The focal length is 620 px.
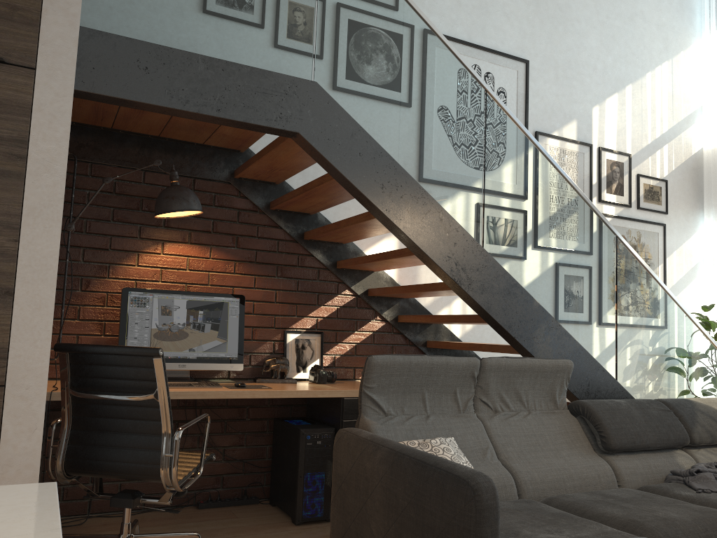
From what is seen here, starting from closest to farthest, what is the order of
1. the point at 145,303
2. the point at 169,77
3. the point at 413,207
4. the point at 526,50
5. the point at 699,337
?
the point at 169,77, the point at 413,207, the point at 145,303, the point at 699,337, the point at 526,50

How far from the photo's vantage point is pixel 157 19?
2.70 metres

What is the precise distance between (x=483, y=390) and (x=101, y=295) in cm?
222

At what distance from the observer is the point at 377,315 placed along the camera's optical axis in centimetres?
441

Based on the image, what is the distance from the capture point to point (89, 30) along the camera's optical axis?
2527mm

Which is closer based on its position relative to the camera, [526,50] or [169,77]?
[169,77]

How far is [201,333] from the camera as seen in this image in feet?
12.0

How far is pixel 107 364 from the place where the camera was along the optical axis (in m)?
2.56

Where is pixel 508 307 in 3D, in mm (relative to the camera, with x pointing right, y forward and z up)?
(827, 3418, -210)

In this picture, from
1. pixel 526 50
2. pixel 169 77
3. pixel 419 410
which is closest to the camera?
pixel 169 77

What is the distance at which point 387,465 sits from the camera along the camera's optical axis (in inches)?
93.5

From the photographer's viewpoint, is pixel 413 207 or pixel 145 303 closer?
pixel 413 207

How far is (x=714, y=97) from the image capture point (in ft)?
19.8

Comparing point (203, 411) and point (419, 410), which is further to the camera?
point (203, 411)

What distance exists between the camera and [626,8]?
19.2 ft

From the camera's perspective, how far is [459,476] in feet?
6.57

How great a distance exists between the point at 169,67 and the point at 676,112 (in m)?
5.25

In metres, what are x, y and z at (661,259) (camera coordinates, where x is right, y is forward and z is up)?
(2.83, 5.80, 0.09)

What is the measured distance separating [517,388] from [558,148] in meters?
2.78

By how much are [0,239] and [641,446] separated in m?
3.14

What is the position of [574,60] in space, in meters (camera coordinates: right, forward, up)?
(1.91, 5.49, 1.84)

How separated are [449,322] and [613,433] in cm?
114

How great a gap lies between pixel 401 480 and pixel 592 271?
6.95 ft
